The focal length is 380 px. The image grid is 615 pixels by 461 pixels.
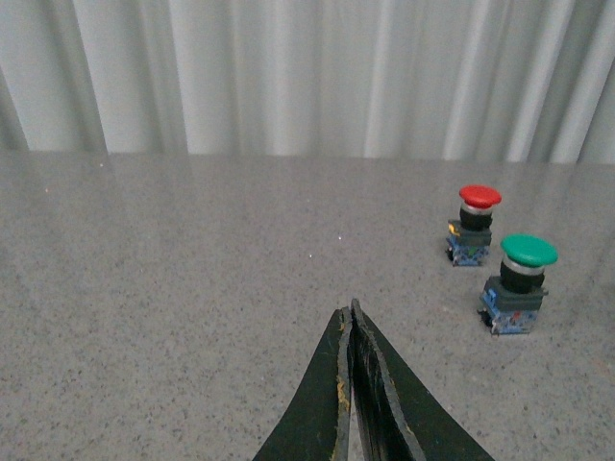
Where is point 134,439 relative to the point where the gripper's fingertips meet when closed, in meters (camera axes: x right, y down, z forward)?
(-0.110, 0.098, 0.121)

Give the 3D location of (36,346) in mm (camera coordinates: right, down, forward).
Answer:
(-204, 83, 286)

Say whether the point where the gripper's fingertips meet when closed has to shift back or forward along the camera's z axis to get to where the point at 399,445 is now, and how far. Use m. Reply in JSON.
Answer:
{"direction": "back", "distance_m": 0.041}

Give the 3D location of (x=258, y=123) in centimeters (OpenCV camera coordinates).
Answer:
(-8.6, -19.8, 67.3)

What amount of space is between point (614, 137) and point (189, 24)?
0.734m

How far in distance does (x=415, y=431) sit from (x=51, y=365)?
29.5 centimetres

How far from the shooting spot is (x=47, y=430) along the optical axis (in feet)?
0.745

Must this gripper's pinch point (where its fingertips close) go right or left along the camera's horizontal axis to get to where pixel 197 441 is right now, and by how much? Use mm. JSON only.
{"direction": "left", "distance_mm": 73}

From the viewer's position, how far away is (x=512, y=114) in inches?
25.76

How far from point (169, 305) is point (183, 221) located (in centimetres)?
16.2

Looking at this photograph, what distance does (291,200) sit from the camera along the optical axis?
0.522m

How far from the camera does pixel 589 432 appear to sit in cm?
23.1

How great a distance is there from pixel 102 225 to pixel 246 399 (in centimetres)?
31.3

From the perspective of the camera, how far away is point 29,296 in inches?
13.30

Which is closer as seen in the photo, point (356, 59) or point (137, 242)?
point (137, 242)

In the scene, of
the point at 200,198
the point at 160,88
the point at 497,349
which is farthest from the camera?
the point at 160,88

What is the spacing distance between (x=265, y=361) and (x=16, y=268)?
0.923 ft

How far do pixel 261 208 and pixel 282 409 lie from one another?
297 millimetres

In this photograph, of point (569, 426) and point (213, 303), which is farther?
point (213, 303)

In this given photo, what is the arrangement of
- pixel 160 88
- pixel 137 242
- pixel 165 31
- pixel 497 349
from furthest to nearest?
1. pixel 160 88
2. pixel 165 31
3. pixel 137 242
4. pixel 497 349

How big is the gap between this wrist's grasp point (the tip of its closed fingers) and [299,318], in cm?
22.0

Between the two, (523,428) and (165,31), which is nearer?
(523,428)

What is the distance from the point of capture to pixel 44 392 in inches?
9.86

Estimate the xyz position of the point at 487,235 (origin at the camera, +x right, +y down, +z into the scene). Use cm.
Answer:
(17.5, 0.0, 37.0)

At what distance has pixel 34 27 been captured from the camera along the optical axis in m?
0.609

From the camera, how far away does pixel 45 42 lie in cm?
62.3

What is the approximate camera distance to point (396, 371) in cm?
7.5
